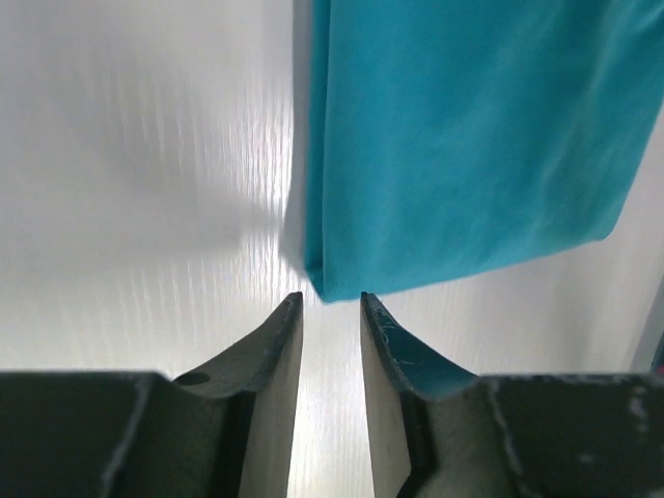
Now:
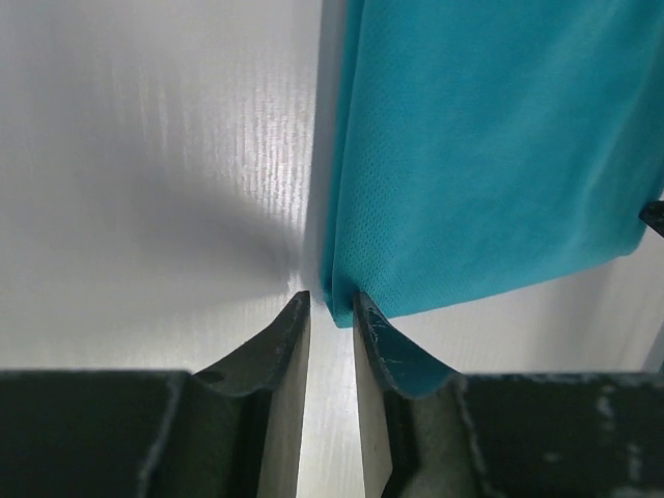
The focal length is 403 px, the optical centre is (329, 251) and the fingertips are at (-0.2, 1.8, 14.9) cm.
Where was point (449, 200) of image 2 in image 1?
[416, 189]
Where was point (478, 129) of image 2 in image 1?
[437, 125]
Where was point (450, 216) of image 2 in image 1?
[420, 203]
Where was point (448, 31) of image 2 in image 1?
[404, 41]
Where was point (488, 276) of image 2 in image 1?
[459, 257]
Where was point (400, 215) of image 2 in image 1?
[375, 203]
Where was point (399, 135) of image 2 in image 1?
[367, 131]
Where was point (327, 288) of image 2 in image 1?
[311, 269]
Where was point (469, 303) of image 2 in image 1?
[446, 283]
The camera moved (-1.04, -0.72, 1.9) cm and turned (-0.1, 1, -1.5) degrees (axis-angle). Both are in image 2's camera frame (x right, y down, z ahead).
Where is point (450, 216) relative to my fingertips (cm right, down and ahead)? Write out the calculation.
In image 1: (420, 203)
Lens distortion: small
Without the rotation = (420, 203) rotated by (0.1, -1, 1.5) degrees = (414, 205)
Shift in x = 414 − 450 = -36 px
Pixels from centre = 414 − 329 = 85 px
Depth = (focal length × move right − pixels from centre × move ahead) ÷ shift = (403 × (-1.04) − 85 × 1.9) ÷ (-36) = (-419.12 − 161.5) ÷ (-36) = -580.62 ÷ (-36) = 16.1 cm
Right of the camera = (x − centre x) × depth ÷ focal length = (450 − 329) × 16.1 ÷ 403 = 4.8 cm
Down from the camera = (y − centre y) × depth ÷ focal length = (216 − 251) × 16.1 ÷ 403 = -1.4 cm
Offset = (right, down, depth) − fingertips = (4.8, -1.4, 16.1) − (-0.2, 1.8, 14.9) = (5.0, -3.2, 1.2) cm
Is that point where the fingertips would close? no
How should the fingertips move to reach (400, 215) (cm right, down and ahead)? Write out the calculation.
In image 1: (375, 203)
Lens distortion: small
Without the rotation = (375, 203) rotated by (0.1, -1, 1.5) degrees = (369, 204)
Shift in x = 369 − 400 = -31 px
Pixels from centre = 369 − 329 = 40 px
Depth = (focal length × move right − pixels from centre × move ahead) ÷ shift = (403 × (-1.04) − 40 × 1.9) ÷ (-31) = (-419.12 − 76) ÷ (-31) = -495.12 ÷ (-31) = 16.0 cm
Right of the camera = (x − centre x) × depth ÷ focal length = (400 − 329) × 16.0 ÷ 403 = 2.8 cm
Down from the camera = (y − centre y) × depth ÷ focal length = (215 − 251) × 16.0 ÷ 403 = -1.4 cm
Offset = (right, down, depth) − fingertips = (2.8, -1.4, 16.0) − (-0.2, 1.8, 14.9) = (3.0, -3.2, 1.1) cm
Is that point where the fingertips would close? no
